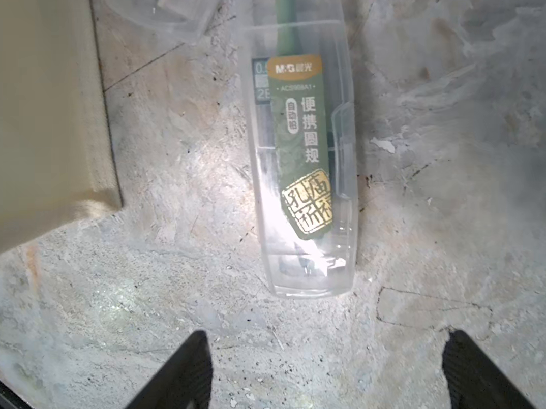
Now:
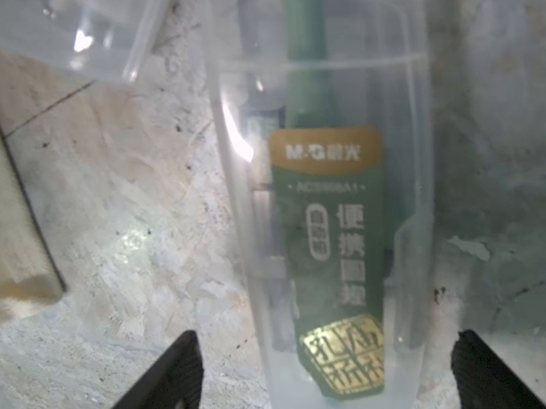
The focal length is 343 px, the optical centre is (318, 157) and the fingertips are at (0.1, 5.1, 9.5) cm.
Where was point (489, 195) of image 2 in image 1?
[390, 109]
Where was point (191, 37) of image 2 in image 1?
[226, 24]
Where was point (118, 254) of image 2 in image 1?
[165, 171]
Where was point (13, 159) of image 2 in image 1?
[107, 105]
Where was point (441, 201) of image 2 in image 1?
[363, 113]
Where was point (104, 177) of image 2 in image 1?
[164, 114]
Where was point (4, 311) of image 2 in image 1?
[85, 209]
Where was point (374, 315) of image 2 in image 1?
[324, 169]
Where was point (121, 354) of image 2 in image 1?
[155, 259]
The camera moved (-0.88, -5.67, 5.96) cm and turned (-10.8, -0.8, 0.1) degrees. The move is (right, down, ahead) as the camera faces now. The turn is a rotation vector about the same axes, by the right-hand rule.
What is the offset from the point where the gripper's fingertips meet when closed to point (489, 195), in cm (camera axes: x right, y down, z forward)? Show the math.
Match in image 1: (390, 109)
Lens distortion: small
Corrected for the turn = (390, 109) rotated by (10.8, 0.8, -0.1) degrees = (398, 40)
Disparity in y = 40 − 195 = -155 px
Pixels from centre = 40 − 157 = -117 px
Depth = (focal length × move down − pixels from centre × move ahead) / disparity = (343 × (-5.67) − (-117) × 5.96) / (-155) = (-1944.81 − (-697.32)) / (-155) = -1247.49 / (-155) = 8.0 cm
Right of the camera = (x − centre x) × depth / focal length = (489 − 318) × 8.0 / 343 = 4.0 cm
Down from the camera = (y − centre y) × depth / focal length = (195 − 157) × 8.0 / 343 = 0.9 cm
Offset = (right, down, depth) − fingertips = (4.0, 0.9, 8.0) − (0.1, 5.1, 9.5) = (3.9, -4.2, -1.5) cm
Is that point where the fingertips would close? no
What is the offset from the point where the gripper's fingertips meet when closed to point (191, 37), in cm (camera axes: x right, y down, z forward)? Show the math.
Match in image 1: (226, 24)
Lens distortion: small, but non-square pixels can throw off triangulation
Depth by eye ≈ 8.3 cm
Right of the camera ≈ -3.1 cm
Down from the camera ≈ -2.7 cm
Offset = (right, down, depth) − fingertips = (-3.1, -2.7, 8.3) − (0.1, 5.1, 9.5) = (-3.2, -7.8, -1.2) cm
Is that point where the fingertips would close? no
